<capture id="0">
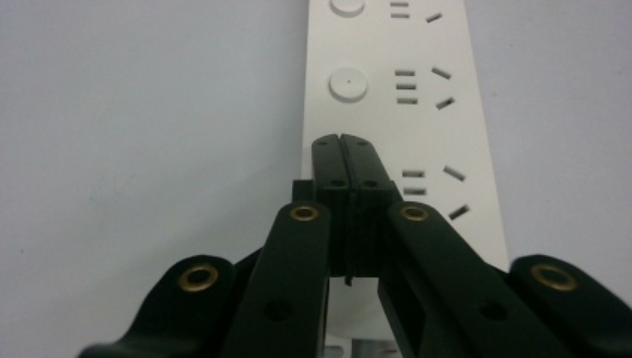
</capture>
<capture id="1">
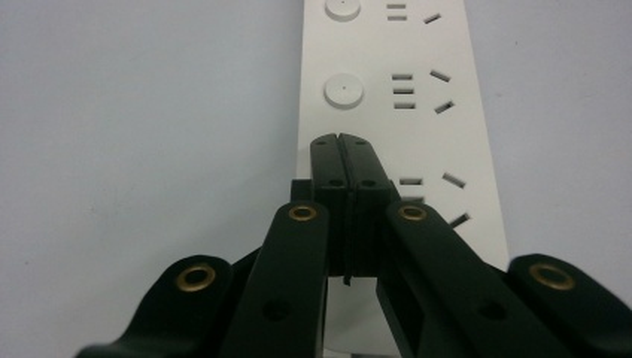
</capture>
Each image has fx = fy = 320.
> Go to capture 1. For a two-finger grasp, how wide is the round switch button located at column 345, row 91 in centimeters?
1.5cm
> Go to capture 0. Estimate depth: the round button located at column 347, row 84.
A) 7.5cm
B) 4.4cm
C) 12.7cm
C)
